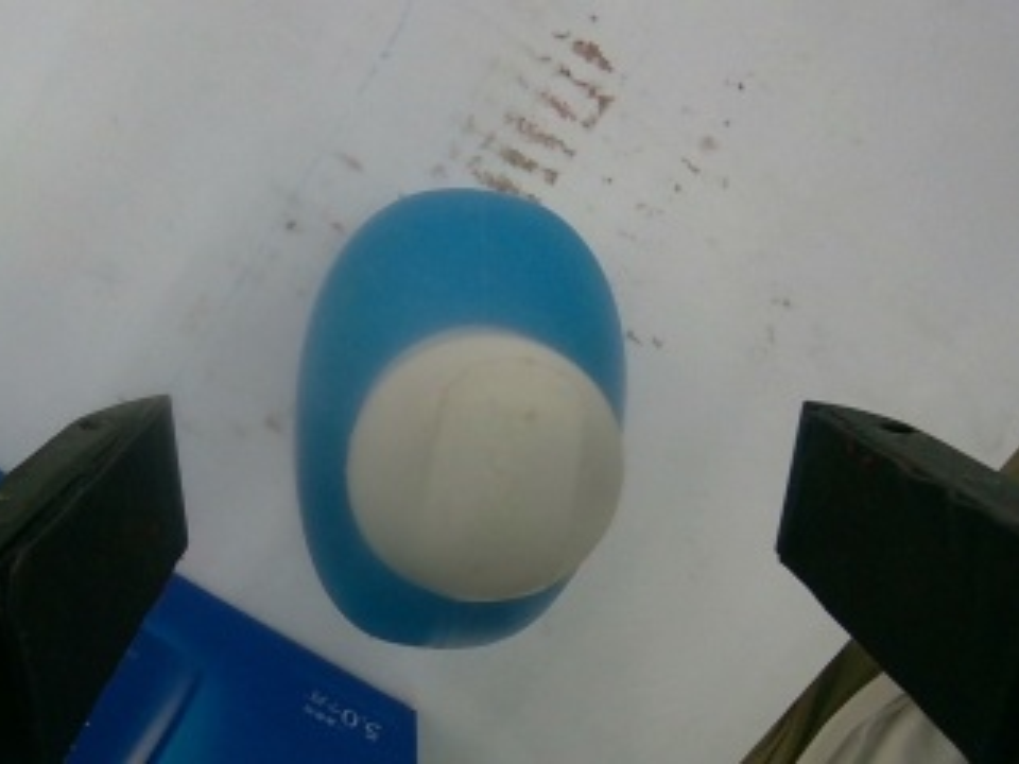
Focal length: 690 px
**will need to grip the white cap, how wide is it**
3.3 cm.

